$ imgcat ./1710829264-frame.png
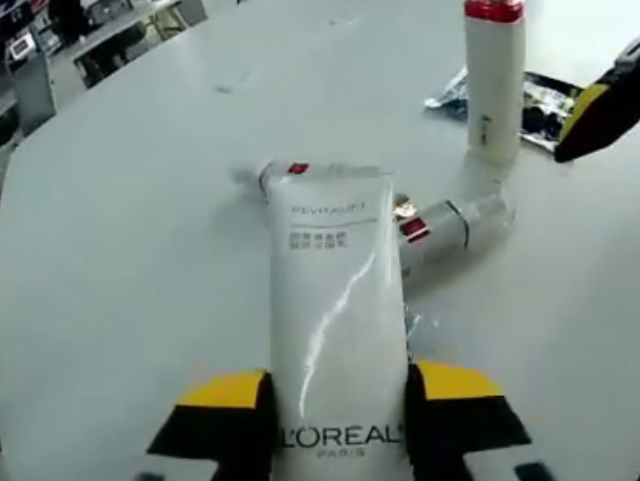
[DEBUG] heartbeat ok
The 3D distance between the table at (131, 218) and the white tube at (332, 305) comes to 30.7 cm.
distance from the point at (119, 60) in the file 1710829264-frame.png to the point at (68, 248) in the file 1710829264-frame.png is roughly 322.8 cm
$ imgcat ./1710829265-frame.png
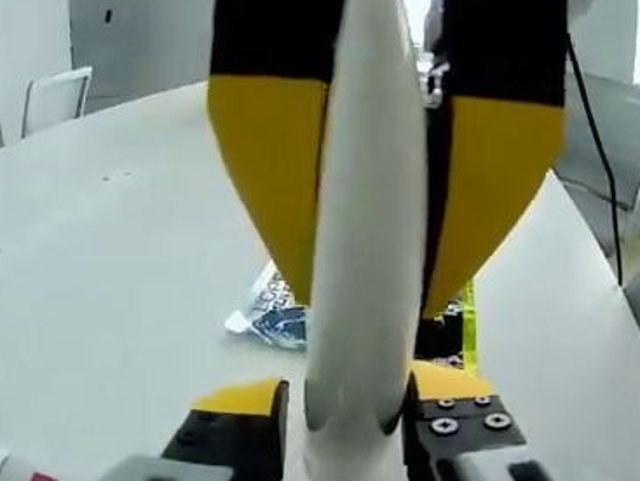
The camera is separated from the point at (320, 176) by 6.0 cm.
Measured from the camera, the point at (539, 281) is 26.3 cm away.
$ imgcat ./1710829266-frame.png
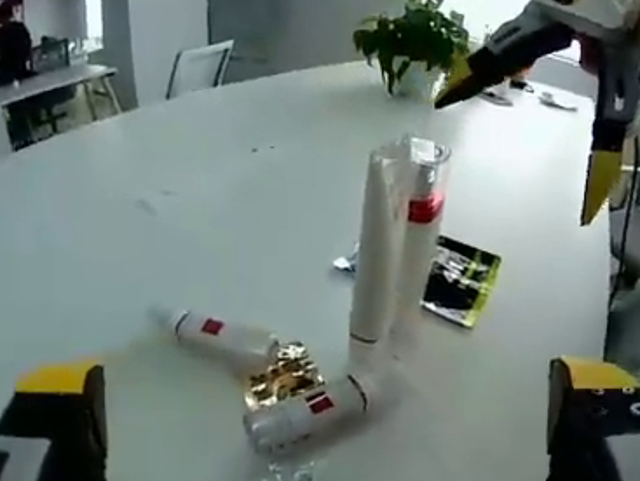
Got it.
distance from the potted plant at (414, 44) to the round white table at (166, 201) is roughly 79.5 cm
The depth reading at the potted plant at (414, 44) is 89.8 cm.
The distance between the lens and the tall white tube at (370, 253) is 22.0 cm.
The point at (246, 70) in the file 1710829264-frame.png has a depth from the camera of 52.6 cm.
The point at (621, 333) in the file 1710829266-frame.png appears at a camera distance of 27.3 cm.
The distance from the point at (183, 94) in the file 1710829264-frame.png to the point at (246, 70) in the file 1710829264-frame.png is 11.1 cm.
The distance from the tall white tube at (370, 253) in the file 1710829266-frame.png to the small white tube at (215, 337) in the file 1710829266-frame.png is 14.4 cm.
